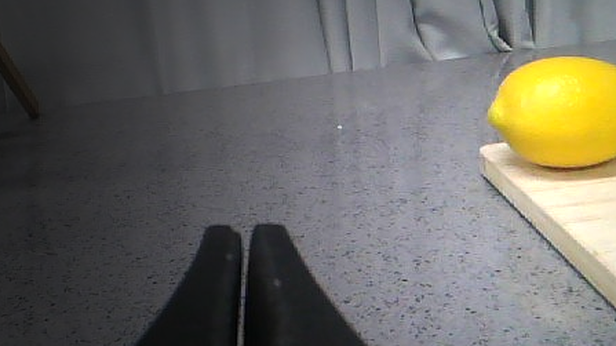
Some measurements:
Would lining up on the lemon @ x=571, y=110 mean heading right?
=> yes
